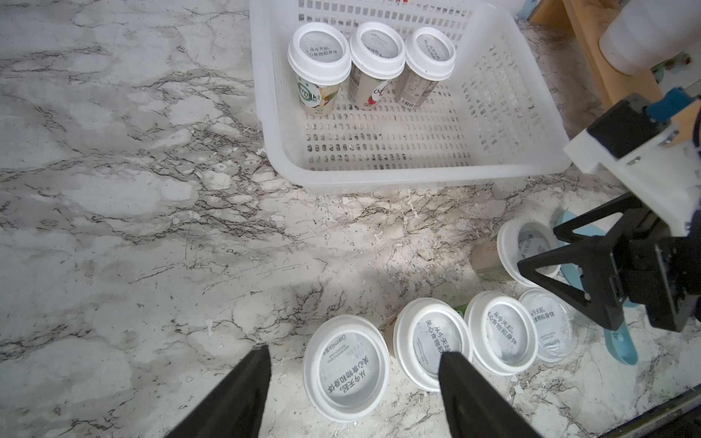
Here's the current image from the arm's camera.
I can touch the yogurt jar seen at <317, 49> with my fingertips by moving 4.0 cm left, 12.7 cm up and 26.7 cm forward.
The sideways correction needed to align the end effector with the white basket seen at <485, 130> is 19.2 cm right.
Per the wrist feed, pointing the jaws at the white basket seen at <485, 130> needs a move up.
To be level with the white basket seen at <485, 130>, the gripper must still advance 31.3 cm.
